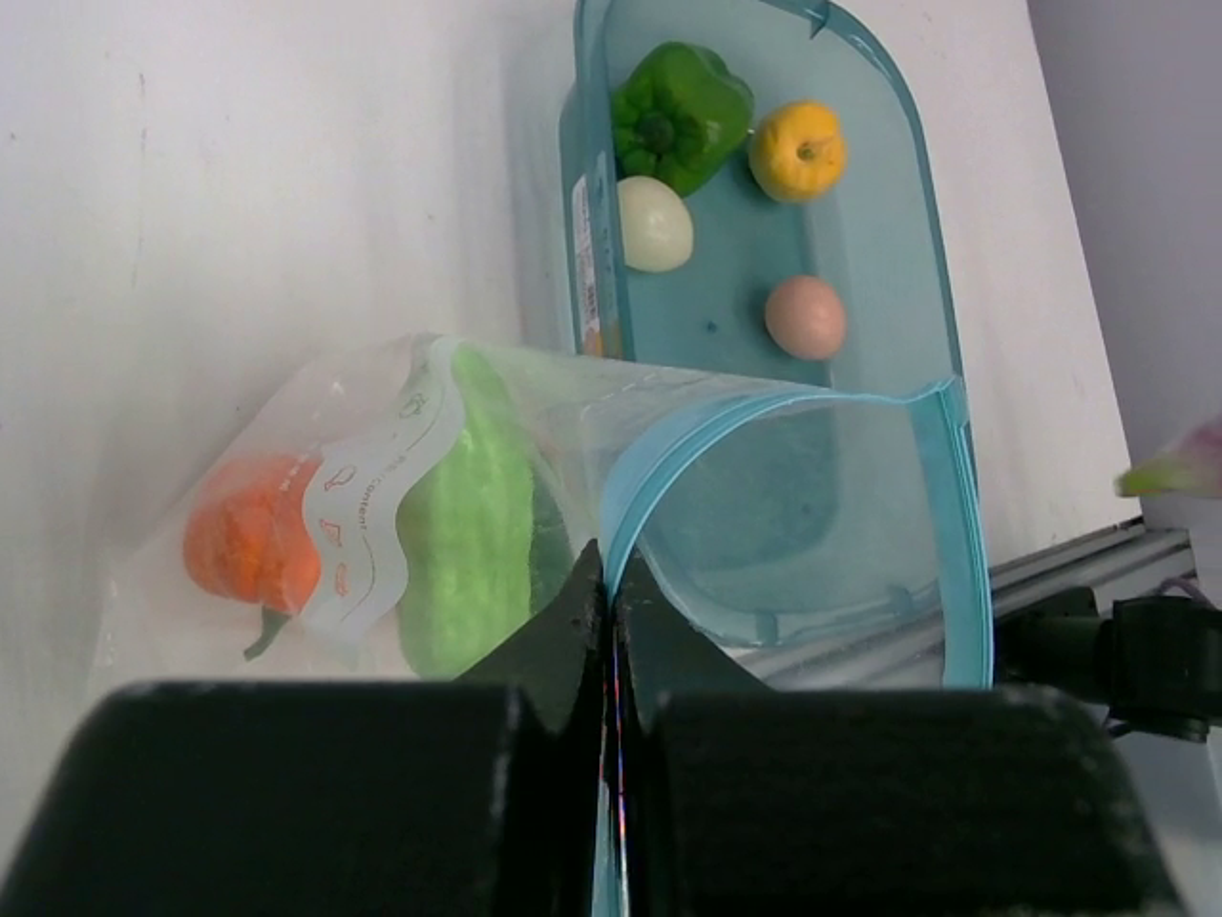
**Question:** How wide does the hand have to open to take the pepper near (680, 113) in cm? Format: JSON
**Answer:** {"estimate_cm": 7.7}

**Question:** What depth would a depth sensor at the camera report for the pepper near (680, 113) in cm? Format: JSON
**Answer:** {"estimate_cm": 40.1}

